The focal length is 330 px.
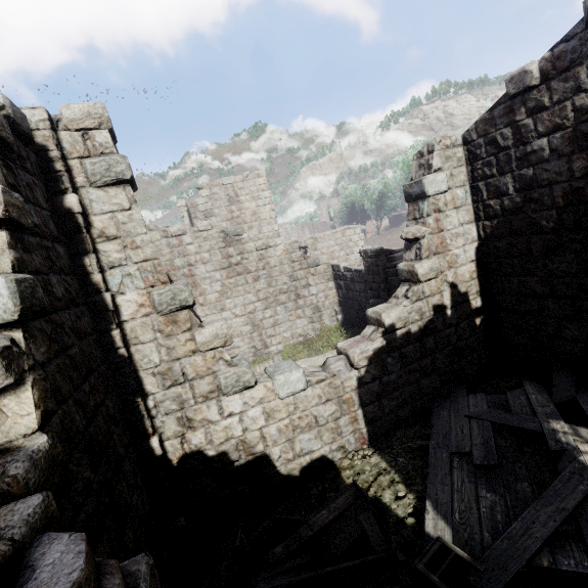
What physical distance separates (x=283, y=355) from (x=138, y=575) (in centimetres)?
1369

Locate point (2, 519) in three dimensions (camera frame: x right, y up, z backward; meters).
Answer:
(-1.72, -1.33, -1.94)

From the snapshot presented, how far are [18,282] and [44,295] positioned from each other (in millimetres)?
822

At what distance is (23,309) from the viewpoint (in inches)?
118

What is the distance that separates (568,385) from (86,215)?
10.0 meters

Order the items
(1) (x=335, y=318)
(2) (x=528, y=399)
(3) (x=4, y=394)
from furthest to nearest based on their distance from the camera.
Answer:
(1) (x=335, y=318) → (2) (x=528, y=399) → (3) (x=4, y=394)

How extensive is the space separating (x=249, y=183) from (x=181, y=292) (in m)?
15.7

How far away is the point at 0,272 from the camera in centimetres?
318

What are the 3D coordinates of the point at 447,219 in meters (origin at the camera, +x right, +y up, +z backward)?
(3.79, 1.84, -8.04)

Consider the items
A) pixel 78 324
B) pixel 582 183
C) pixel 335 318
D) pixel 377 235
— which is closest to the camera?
pixel 78 324

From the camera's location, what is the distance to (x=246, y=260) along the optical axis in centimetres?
1573

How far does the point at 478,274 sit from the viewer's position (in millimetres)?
8484

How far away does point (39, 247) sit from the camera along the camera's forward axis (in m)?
4.07

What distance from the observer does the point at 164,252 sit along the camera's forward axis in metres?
14.6

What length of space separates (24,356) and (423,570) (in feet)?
16.9

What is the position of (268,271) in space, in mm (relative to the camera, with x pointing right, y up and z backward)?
(-1248, 1104, -16107)

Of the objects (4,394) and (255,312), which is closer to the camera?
(4,394)

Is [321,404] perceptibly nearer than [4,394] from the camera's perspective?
No

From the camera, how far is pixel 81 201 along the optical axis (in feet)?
18.0

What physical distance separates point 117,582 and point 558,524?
5.41m

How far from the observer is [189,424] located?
20.6 ft

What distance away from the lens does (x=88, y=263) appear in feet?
17.7

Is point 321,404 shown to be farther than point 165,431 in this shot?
Yes
